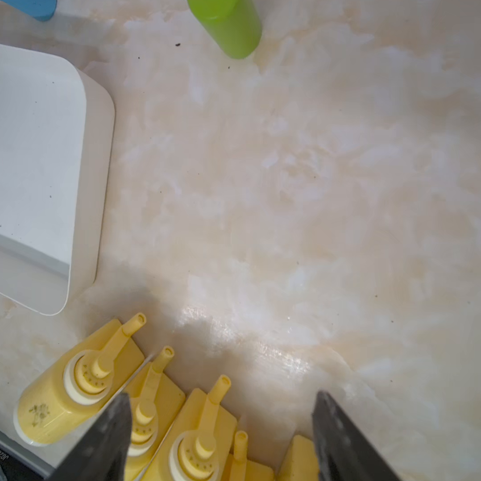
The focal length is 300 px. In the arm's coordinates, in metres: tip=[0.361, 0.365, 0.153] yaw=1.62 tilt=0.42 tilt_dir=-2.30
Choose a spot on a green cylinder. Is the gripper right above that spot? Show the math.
Green cylinder: at (221, 6)
Where the gripper would land: (280, 284)
Offset right in the image ~ -0.028 m
Offset up in the image ~ 0.152 m
Image right, in the arm's axes = (cos(yaw), sin(yaw)) = (cos(1.62), sin(1.62)) = (-0.049, 0.999)
Image up, in the arm's axes = (-sin(yaw), cos(yaw)) = (-0.999, -0.049)
Move = offset right * image right + offset up * image up = -0.028 * (-0.049, 0.999) + 0.152 * (-0.999, -0.049) = (-0.150, -0.035) m
New position = tip + move = (0.361, 0.365) + (-0.150, -0.035) = (0.211, 0.330) m
Length of the move = sqrt((-0.150)**2 + (-0.035)**2) = 0.154 m
Lined up (within 0.02 m)? 0.154 >= 0.02, so no
